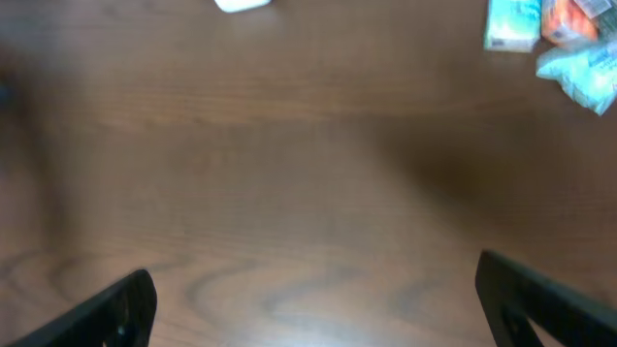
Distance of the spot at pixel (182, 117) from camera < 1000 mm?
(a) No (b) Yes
b
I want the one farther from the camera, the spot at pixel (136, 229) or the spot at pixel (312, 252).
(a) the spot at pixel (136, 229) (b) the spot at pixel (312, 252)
a
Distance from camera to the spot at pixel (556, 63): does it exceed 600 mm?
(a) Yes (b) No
b
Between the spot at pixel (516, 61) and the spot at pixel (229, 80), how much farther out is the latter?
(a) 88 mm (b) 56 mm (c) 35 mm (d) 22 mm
a
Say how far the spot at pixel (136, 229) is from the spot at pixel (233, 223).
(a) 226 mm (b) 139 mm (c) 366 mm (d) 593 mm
b
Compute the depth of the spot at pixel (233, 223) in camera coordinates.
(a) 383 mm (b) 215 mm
a
